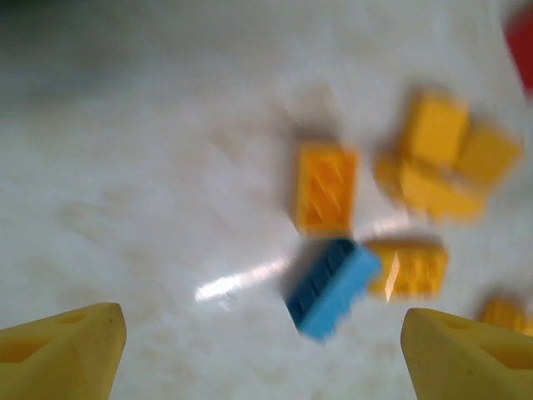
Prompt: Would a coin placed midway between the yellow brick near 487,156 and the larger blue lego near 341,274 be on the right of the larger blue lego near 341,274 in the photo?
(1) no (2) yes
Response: 2

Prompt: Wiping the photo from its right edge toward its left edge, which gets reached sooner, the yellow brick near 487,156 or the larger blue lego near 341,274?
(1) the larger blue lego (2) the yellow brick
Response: 2

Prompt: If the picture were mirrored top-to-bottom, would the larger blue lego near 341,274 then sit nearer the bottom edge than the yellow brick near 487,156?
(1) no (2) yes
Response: 1

